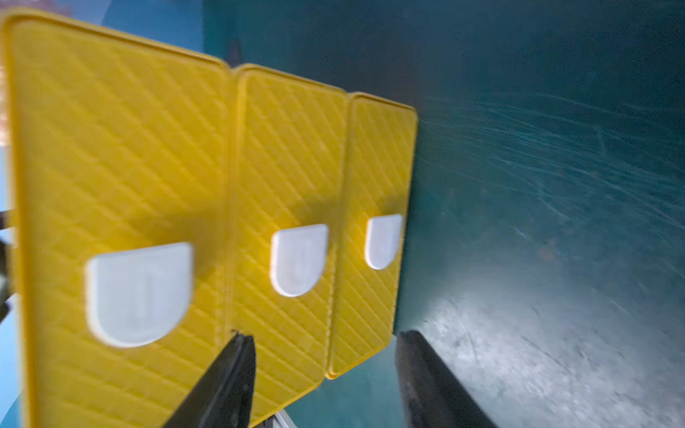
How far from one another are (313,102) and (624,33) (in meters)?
0.155

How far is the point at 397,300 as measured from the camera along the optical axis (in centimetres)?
25.5

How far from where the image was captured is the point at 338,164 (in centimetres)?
17.2

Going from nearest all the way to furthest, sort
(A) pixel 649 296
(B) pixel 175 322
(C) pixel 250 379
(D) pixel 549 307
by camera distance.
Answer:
1. (C) pixel 250 379
2. (B) pixel 175 322
3. (A) pixel 649 296
4. (D) pixel 549 307

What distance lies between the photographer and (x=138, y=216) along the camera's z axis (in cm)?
10.7

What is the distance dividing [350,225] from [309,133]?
66mm

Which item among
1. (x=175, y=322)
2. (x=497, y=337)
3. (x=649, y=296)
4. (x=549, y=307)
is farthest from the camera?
(x=497, y=337)

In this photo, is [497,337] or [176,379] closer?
[176,379]

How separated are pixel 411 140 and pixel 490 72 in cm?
6.3

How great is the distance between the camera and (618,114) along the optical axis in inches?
5.94

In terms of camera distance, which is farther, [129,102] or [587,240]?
[587,240]

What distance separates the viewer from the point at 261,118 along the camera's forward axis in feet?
0.434

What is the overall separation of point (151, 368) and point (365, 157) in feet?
0.503

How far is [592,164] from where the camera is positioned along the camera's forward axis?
6.28 inches

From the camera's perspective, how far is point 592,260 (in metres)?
0.164

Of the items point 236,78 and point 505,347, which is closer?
point 236,78

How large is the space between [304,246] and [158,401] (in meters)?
0.093

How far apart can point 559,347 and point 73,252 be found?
0.786 ft

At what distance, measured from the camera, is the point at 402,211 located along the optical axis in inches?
9.02

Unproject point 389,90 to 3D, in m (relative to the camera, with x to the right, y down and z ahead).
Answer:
(0.040, -0.101, 0.246)

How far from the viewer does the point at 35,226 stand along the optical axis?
0.287ft

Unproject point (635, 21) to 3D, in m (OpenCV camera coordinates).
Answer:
(0.139, -0.086, 0.143)

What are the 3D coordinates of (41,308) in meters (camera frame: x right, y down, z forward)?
(-0.107, 0.031, 0.094)
